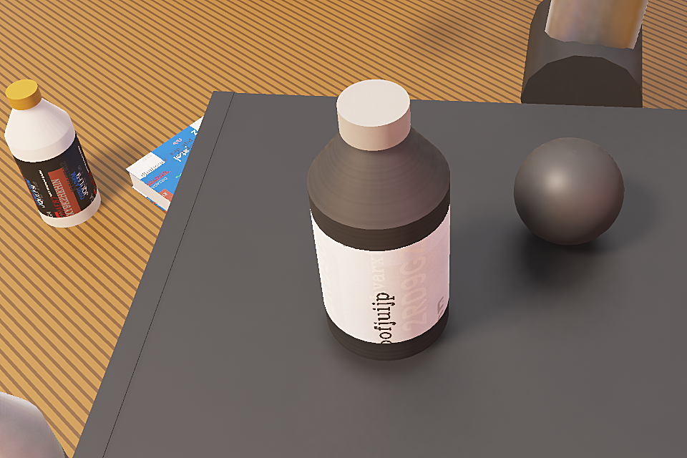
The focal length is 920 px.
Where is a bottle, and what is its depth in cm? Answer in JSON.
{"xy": [49, 157], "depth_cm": 88.6}
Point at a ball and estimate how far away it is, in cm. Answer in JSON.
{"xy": [569, 191], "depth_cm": 45.7}
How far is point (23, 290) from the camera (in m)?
0.899
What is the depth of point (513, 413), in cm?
43.0
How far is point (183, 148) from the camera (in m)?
0.982
